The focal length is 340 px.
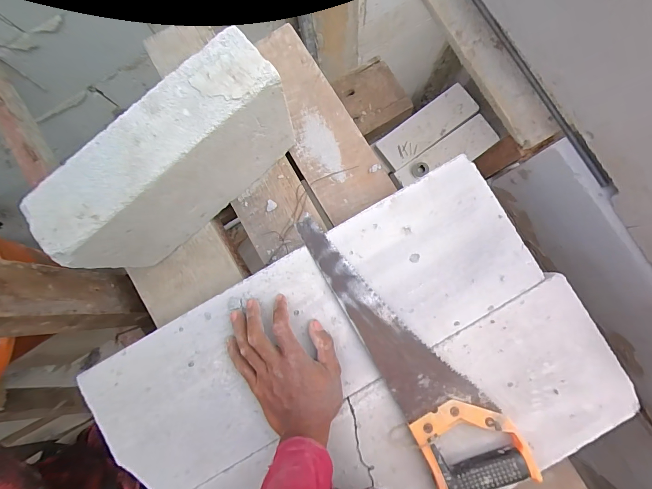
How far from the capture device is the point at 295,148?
1.793 feet

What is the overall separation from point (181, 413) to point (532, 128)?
2.029ft

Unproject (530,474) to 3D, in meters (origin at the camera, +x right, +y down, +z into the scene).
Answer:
(0.242, 0.272, 0.399)

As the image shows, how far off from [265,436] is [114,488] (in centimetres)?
66.4

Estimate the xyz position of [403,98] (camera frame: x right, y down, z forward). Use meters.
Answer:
(0.138, -0.261, 0.603)

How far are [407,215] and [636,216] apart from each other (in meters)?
0.281

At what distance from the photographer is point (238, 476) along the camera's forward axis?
420 mm

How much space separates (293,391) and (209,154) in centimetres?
28.8

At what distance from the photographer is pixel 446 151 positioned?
1880mm

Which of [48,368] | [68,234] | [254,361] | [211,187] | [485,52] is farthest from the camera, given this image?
[48,368]

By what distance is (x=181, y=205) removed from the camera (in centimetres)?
42.5

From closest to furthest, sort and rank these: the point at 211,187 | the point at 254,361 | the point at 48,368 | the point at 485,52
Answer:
the point at 254,361
the point at 211,187
the point at 485,52
the point at 48,368

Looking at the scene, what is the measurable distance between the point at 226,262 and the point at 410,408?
1.086 feet

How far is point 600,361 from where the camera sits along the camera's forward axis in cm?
43.2

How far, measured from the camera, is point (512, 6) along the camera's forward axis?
427 millimetres

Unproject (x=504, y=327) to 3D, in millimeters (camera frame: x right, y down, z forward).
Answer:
(232, 108, 439)

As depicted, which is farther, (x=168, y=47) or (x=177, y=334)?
(x=168, y=47)

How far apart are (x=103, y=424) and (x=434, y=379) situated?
1.373 ft

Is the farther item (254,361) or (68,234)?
(254,361)

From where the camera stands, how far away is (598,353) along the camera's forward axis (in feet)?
1.420

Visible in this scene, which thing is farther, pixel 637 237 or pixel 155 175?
pixel 637 237

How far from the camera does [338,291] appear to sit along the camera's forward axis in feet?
1.440

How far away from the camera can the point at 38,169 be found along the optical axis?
67.0cm
